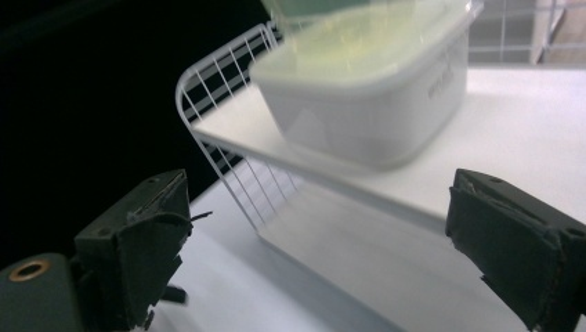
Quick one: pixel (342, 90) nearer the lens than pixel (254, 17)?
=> Yes
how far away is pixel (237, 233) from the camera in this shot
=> 18.8 inches
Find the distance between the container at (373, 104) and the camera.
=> 6.0 inches
